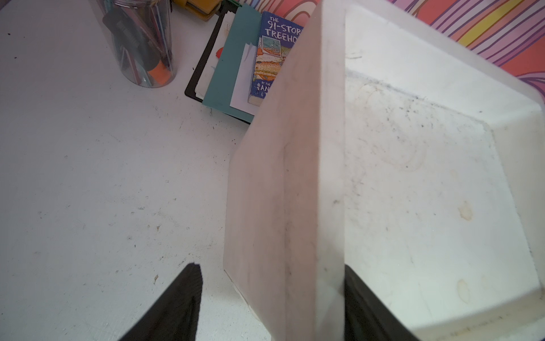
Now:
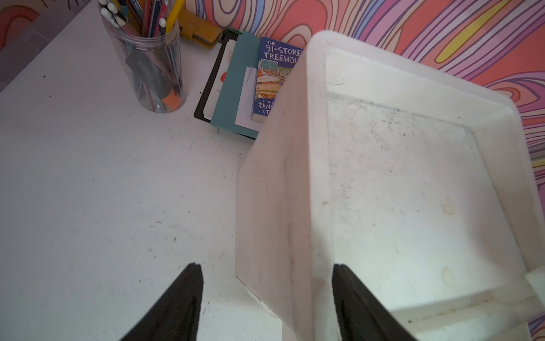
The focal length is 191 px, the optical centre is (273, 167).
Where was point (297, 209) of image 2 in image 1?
[299, 207]
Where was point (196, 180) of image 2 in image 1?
[185, 164]
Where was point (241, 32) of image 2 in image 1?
[241, 4]
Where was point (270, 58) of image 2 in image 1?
[272, 36]
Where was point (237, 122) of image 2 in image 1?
[232, 104]
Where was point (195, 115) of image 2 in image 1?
[186, 93]
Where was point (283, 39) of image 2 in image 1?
[287, 16]
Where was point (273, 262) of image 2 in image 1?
[265, 266]
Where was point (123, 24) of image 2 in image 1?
out of view
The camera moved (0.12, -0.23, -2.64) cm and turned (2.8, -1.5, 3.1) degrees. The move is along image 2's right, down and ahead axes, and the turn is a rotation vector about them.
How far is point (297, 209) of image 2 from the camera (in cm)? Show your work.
Same point in image 1: (299, 207)
Lens distortion: small
With the camera's turn undone = (299, 207) rotated by (-2.8, 1.5, -3.1) degrees = (307, 215)
Disparity in x = 307 - 297 = 10 px
Pixels from centre = 307 - 273 = 34 px
Depth = (focal length * move right - pixels from centre * move ahead) / disparity = (191 * 0.12 - 34 * (-2.64)) / 10 = (22.92 - (-89.76)) / 10 = 112.68 / 10 = 11.3 cm
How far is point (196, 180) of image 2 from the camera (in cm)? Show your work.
Same point in image 1: (185, 164)
Lens distortion: small
With the camera's turn undone = (185, 164) rotated by (-2.8, 1.5, -3.1) degrees = (191, 178)
Disparity in x = 191 - 196 = -5 px, too small to triangulate
Depth by eye ≈ 34.0 cm
